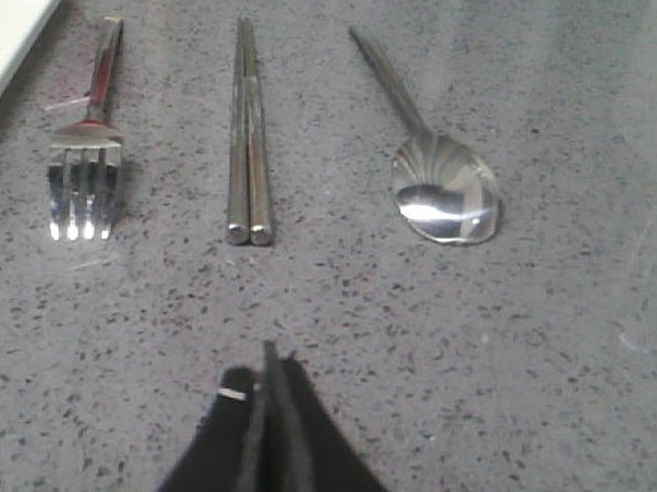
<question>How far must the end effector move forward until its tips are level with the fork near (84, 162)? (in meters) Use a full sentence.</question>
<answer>In the gripper's forward direction, the gap from the tips to the fork near (84, 162) measures 0.138 meters.</answer>
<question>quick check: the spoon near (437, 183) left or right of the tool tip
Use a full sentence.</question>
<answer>To line up with the spoon near (437, 183), the gripper must shift right.</answer>
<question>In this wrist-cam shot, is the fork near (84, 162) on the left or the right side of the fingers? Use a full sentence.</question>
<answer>Aligning the TCP with the fork near (84, 162) requires a shift to the left.</answer>
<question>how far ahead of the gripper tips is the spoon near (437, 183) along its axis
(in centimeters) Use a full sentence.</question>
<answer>The approach depth from the fingertips to the spoon near (437, 183) is about 15.1 centimeters.</answer>
